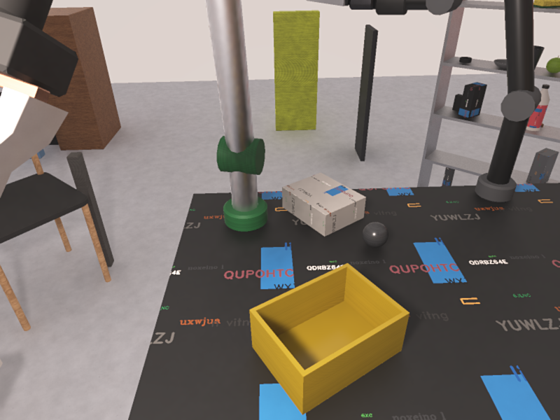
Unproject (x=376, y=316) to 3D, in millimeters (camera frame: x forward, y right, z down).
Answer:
(537, 125, 139)

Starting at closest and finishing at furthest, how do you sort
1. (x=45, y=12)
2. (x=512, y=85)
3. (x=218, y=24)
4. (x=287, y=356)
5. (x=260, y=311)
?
(x=45, y=12), (x=287, y=356), (x=260, y=311), (x=218, y=24), (x=512, y=85)

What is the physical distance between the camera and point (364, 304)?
21.73 inches

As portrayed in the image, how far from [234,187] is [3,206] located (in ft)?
4.717

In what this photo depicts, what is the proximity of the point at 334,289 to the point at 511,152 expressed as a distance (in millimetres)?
465

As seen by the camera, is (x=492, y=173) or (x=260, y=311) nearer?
(x=260, y=311)

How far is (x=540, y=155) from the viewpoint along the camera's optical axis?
2049 millimetres

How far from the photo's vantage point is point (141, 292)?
6.270 feet

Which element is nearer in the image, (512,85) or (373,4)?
(512,85)

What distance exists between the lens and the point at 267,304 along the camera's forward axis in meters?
0.501

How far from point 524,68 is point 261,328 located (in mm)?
619

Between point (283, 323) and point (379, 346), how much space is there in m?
0.125

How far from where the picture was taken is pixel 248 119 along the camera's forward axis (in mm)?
649

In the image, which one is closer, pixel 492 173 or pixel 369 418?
pixel 369 418

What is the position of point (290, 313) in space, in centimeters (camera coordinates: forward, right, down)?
(53.5, 1.4, 13.4)

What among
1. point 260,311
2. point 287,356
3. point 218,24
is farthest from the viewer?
point 218,24

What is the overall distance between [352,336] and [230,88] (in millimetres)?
389

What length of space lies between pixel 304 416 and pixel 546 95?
2082 millimetres

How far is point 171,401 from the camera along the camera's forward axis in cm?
46.9

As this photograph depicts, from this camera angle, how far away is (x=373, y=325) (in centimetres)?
54.9

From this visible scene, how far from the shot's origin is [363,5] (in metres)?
0.818

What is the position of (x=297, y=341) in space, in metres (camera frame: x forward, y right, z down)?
(0.533, 0.023, 0.171)

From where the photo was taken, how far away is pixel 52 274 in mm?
2033
